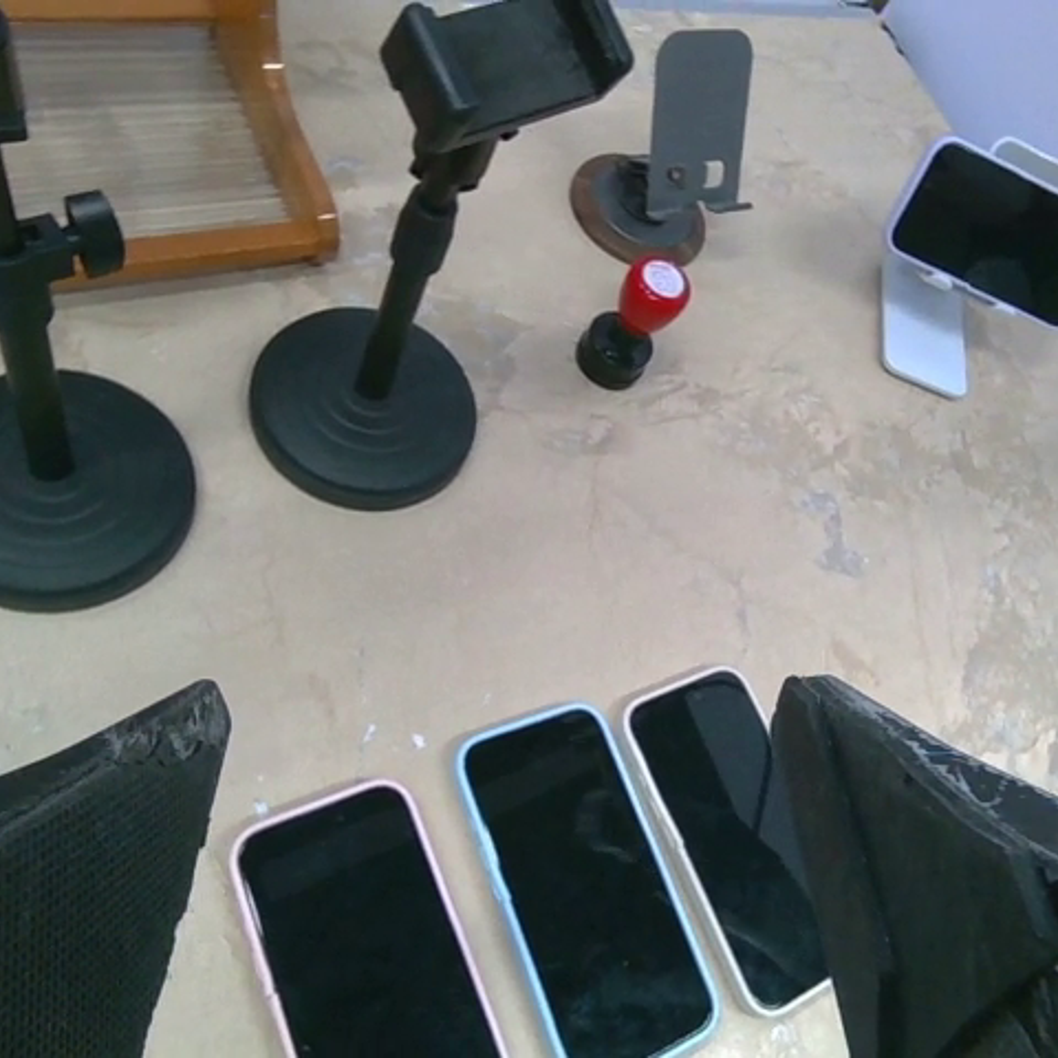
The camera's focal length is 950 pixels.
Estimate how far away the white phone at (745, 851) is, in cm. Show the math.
Physical size ≈ 15.2 cm
Edge pixels: (673, 681), (808, 999)
Size in pixels = √((808 − 673)² + (999 − 681)²) = 345 px
Distance from the camera = focal length × physical size / size in pixels = 950 × 15.2 / 345 = 41.9 cm
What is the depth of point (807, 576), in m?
0.533
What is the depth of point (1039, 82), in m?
0.784
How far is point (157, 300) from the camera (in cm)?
46.3
